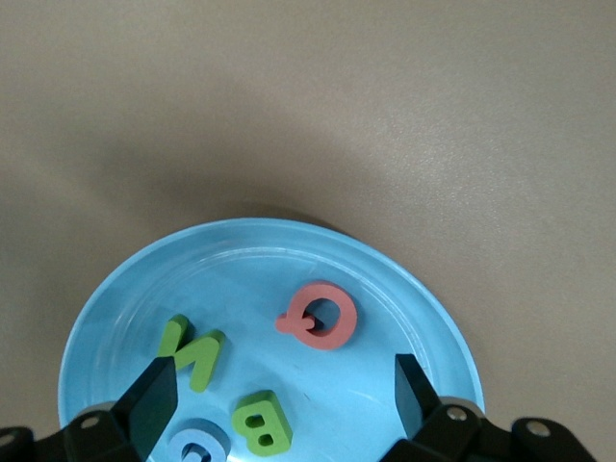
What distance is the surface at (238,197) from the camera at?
Its depth is about 17.9 centimeters.

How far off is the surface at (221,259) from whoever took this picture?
It's 17.7 centimeters away.

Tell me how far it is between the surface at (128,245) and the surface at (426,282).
Around 14.9 centimeters, point to point.

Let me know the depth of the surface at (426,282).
Close to 17.8 centimeters.

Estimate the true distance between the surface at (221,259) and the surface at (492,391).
Best guess: 14.9 centimeters.

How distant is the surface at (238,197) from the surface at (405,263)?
Roughly 8.6 centimeters.

